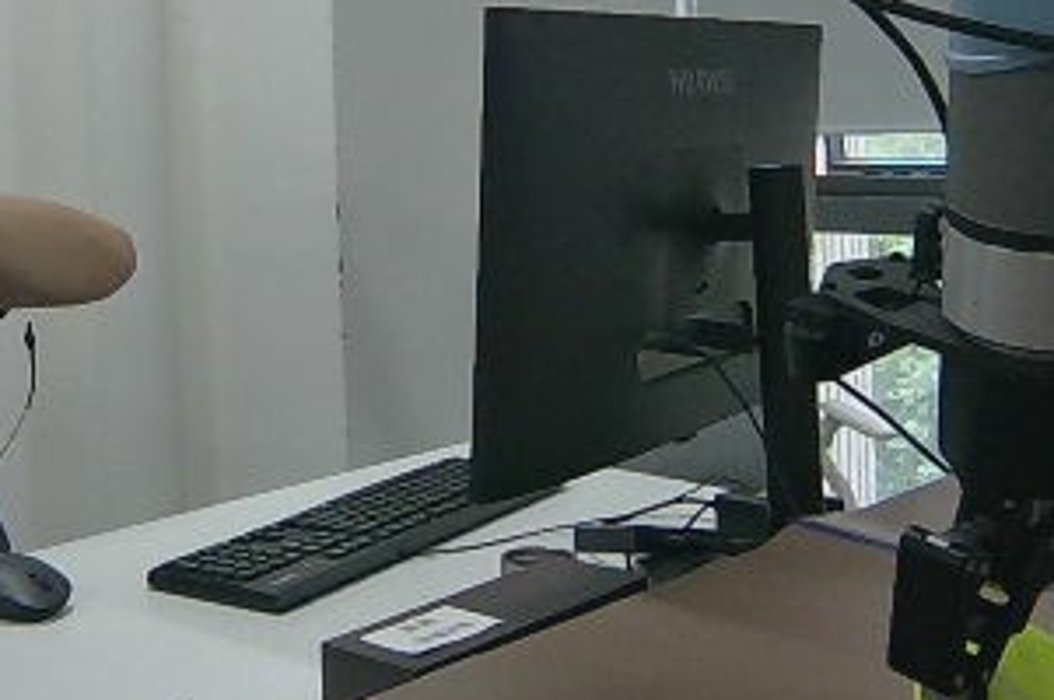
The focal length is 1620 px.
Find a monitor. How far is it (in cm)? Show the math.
Pixel: (639, 278)
Opposite edges: (647, 449), (660, 15)
Size in pixels = √((660 - 647)² + (449 - 15)²) = 434 px
True size ≈ 31.6 cm
Distance = focal length × true size / size in pixels = 1620 × 31.6 / 434 = 118.0 cm
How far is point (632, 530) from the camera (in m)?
1.240
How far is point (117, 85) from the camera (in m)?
2.653
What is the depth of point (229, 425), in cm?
264.5
